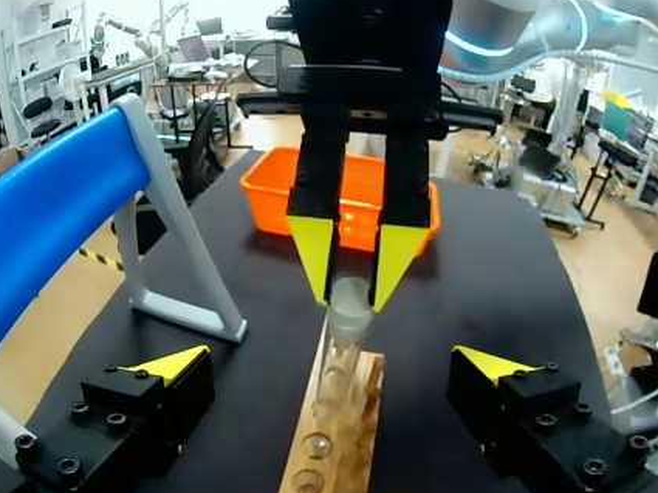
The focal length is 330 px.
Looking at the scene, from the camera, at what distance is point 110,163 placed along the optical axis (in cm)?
19.4

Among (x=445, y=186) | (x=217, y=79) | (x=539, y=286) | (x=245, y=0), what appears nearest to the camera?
(x=539, y=286)

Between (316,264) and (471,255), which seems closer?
(316,264)

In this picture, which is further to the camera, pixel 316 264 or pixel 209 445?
pixel 209 445

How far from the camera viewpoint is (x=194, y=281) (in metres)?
0.427

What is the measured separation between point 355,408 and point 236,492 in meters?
0.143

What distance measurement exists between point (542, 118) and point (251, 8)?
183.72 inches

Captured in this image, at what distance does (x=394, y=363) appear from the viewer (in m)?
0.351

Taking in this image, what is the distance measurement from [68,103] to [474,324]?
440.0cm

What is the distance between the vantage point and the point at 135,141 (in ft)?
0.708

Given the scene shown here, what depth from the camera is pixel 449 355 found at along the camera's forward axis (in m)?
0.359

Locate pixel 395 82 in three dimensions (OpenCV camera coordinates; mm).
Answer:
(32, -78, 141)

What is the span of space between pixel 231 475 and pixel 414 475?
170 mm

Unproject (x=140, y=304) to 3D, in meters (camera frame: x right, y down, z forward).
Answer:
(-0.244, 0.078, 0.372)

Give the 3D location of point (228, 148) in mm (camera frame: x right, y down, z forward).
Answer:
(-824, -798, 2518)

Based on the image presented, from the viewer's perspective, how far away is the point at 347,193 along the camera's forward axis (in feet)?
1.910

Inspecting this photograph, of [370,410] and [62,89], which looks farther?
[62,89]

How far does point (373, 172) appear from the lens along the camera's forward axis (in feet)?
1.813

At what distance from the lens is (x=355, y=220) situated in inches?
17.86

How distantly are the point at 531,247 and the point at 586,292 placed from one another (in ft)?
4.858

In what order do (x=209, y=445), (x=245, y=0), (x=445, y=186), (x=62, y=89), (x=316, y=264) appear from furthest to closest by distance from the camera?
(x=245, y=0)
(x=62, y=89)
(x=445, y=186)
(x=209, y=445)
(x=316, y=264)

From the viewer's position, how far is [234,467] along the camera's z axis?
24.9cm

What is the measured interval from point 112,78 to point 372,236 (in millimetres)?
2881
